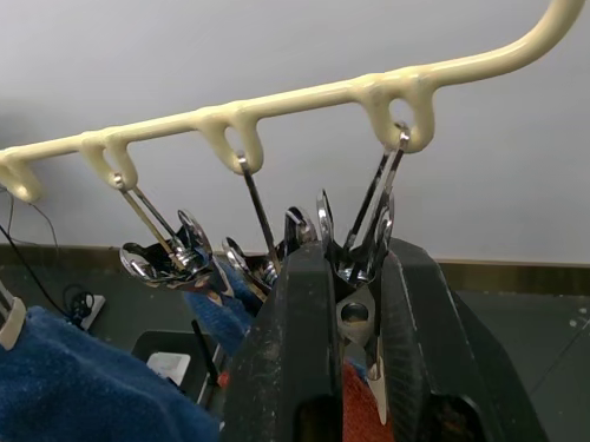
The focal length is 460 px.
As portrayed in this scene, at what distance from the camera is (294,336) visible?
0.223 ft

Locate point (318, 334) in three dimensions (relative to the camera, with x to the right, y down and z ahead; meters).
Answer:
(0.003, 0.017, 0.068)

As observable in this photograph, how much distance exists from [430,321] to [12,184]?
0.178 m

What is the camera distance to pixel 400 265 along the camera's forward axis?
8.2cm

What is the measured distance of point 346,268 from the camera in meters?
0.095

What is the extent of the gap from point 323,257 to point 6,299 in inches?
6.55

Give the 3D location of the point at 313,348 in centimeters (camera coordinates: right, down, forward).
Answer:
(0.3, 1.8, 6.6)

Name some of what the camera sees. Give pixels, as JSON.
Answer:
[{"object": "metal clip", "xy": [366, 231]}]

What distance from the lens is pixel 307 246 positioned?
0.296 feet

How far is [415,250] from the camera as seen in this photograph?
87 millimetres

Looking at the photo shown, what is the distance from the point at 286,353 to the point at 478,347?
0.028 meters

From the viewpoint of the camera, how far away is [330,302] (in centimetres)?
7.5

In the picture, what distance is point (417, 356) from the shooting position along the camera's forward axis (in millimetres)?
65

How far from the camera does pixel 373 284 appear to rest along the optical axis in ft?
0.311
